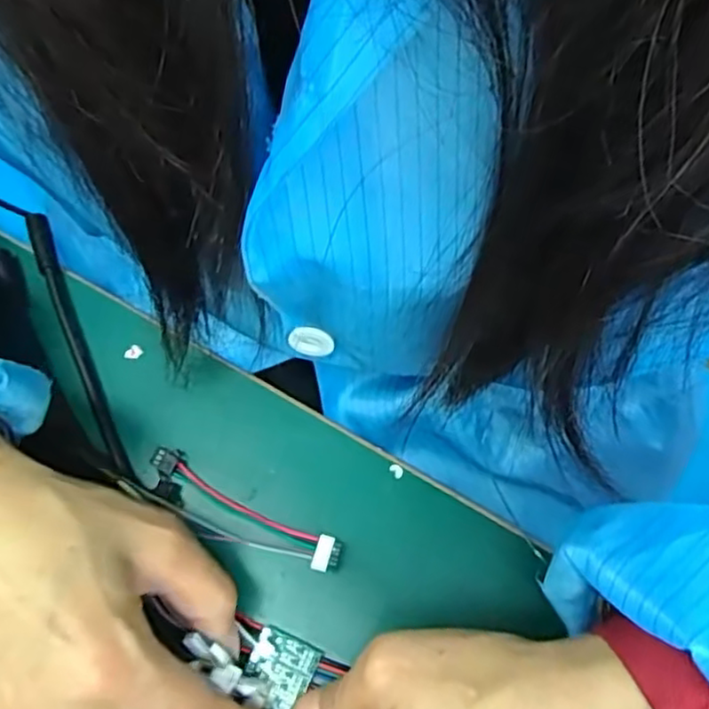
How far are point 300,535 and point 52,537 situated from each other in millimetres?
104

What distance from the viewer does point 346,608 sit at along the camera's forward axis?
0.273 meters

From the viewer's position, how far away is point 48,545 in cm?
21.0

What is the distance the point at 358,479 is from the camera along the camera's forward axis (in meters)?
0.293

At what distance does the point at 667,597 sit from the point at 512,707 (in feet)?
0.180

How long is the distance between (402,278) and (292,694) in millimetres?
168

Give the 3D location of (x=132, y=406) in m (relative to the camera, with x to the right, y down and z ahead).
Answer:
(-0.101, 0.024, 0.306)

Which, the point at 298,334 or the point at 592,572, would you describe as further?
the point at 298,334

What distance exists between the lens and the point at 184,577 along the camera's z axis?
238mm

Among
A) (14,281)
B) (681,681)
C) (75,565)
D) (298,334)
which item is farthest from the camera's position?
(14,281)

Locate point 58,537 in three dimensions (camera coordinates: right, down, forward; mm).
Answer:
(-94, 58, 212)

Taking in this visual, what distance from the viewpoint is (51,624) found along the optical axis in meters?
0.197

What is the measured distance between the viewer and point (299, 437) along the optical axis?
302 mm

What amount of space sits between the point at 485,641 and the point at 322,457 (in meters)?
0.113

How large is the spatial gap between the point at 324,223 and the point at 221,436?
142mm

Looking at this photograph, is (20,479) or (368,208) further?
(20,479)

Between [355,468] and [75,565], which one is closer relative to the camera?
[75,565]

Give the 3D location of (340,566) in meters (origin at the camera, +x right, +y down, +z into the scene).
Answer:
(-0.006, 0.088, 0.279)

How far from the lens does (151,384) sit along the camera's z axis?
31.1 centimetres

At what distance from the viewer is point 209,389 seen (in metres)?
0.308

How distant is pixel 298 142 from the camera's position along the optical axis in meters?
0.159

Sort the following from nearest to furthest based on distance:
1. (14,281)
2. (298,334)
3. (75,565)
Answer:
(75,565) < (298,334) < (14,281)

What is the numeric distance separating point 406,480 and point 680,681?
13.3cm
